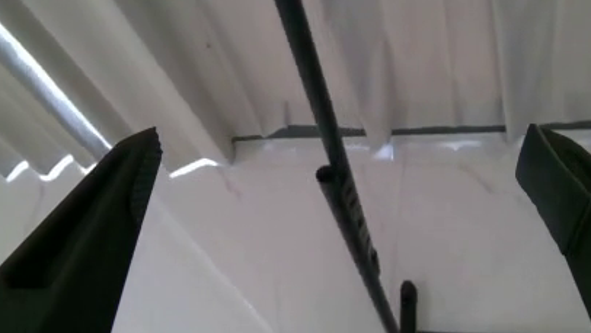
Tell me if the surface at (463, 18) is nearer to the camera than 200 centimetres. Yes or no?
yes
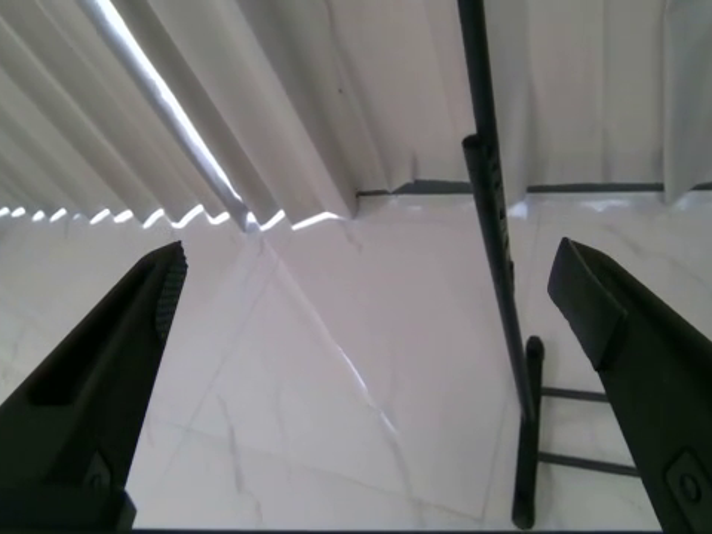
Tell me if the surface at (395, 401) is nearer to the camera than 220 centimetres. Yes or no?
yes
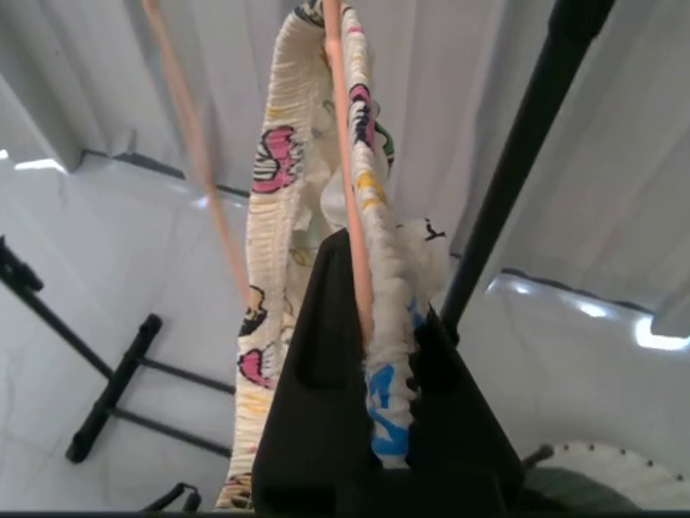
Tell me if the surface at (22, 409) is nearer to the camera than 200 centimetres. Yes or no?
yes
